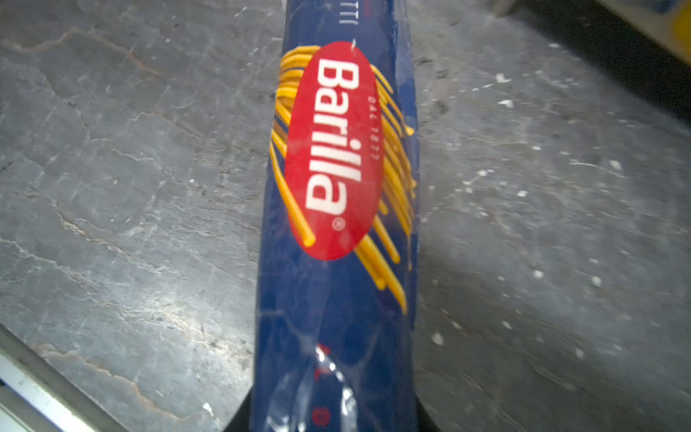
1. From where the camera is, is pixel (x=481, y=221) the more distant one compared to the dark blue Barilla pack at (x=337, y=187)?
Yes.
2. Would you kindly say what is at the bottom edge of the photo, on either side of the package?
Dark gripper fingers or jaws are on either side of the package at the bottom edge.
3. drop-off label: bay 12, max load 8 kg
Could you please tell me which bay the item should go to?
The item should go to bay 12.
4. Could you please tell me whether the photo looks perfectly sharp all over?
No, parts of the photo look blurry, including the floor towards the right.
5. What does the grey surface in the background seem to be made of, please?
Stone or stone-look tile
